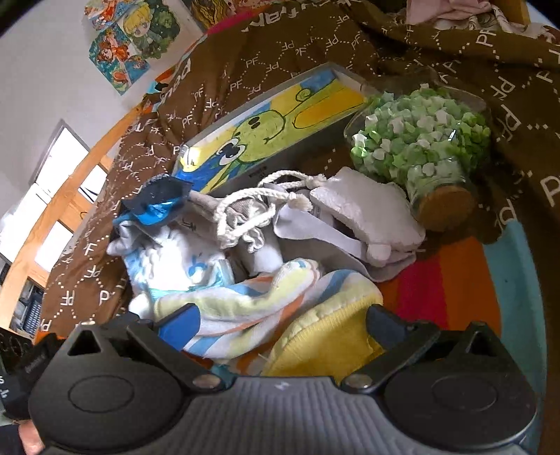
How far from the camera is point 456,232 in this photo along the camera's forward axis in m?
0.164

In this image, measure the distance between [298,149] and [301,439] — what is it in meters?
0.289

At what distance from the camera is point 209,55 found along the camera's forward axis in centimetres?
55.5

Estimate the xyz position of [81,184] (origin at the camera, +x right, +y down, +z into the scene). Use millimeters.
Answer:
(-622, -178, 603)

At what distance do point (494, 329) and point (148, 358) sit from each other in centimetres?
17.2

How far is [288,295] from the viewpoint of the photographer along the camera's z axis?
14.8 cm

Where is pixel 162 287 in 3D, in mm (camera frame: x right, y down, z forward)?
(-104, 38, 205)

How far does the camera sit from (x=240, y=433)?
40 mm

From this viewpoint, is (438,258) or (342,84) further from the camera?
(342,84)

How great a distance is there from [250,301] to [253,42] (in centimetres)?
66.8

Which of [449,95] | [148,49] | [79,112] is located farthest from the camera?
[79,112]

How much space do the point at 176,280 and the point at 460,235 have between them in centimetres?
23.6

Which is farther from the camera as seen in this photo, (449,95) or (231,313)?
(449,95)

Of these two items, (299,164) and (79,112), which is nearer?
(299,164)

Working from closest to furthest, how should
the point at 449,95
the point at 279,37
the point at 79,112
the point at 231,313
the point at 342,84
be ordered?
1. the point at 231,313
2. the point at 449,95
3. the point at 342,84
4. the point at 279,37
5. the point at 79,112

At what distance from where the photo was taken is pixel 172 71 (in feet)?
2.825

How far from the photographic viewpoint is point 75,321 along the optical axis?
0.998 ft

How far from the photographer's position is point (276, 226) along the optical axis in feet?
0.666

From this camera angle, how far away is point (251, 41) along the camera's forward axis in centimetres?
52.1

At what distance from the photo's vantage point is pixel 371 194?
0.207m

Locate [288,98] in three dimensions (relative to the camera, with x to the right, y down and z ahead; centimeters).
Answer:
(1.0, -28.0, 44.7)

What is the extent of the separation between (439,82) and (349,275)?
0.676 feet

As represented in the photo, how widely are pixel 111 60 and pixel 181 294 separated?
1.421 metres
